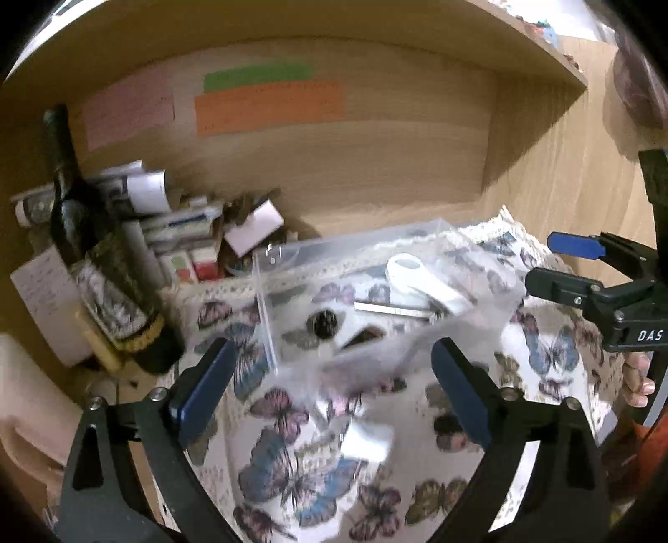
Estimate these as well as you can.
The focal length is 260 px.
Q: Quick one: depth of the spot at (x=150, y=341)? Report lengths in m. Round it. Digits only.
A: 0.20
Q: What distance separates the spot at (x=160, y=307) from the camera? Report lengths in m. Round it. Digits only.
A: 0.23
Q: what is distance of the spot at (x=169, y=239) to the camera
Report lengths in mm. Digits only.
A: 222
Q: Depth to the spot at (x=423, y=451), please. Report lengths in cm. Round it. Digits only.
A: 16
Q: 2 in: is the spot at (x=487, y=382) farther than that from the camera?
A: Yes.
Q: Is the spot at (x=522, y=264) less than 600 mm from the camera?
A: Yes.
